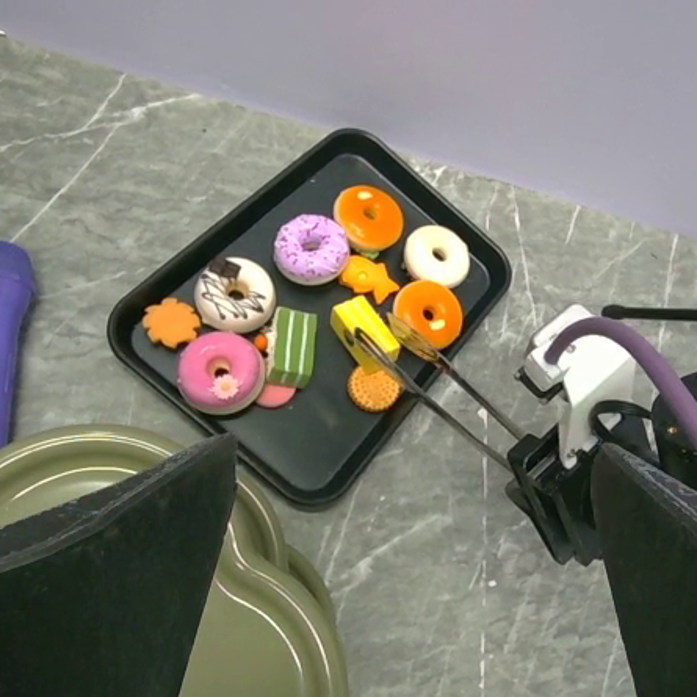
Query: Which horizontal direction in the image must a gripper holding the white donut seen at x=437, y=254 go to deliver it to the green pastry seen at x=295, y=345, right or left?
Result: left
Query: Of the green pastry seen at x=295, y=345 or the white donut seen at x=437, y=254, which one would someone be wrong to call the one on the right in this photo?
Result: the green pastry
